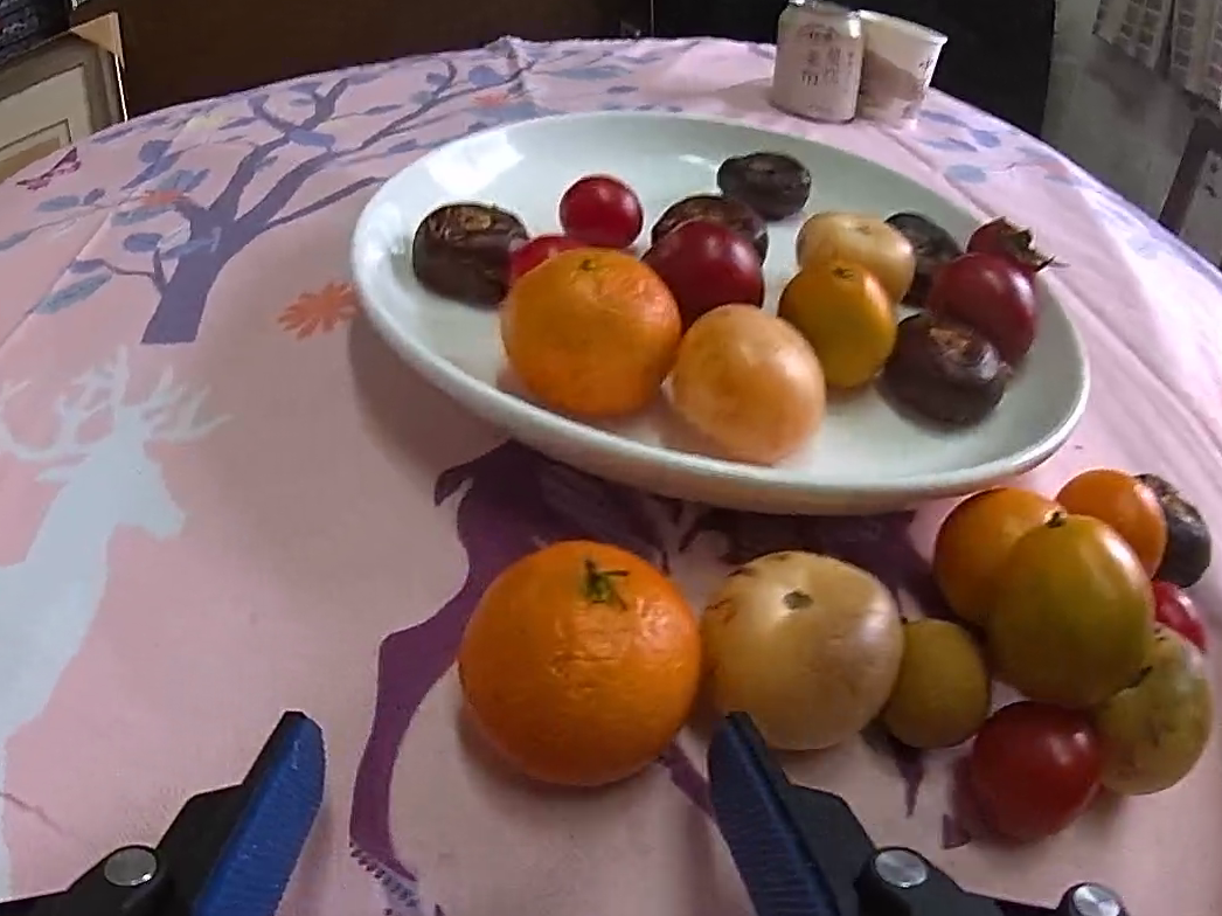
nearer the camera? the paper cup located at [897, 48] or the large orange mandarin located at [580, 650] the large orange mandarin
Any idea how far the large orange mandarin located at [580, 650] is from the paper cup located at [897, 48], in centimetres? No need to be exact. approximately 53 centimetres
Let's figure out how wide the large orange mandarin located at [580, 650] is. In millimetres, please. approximately 43 millimetres
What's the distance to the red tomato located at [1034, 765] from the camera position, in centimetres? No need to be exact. approximately 11 centimetres
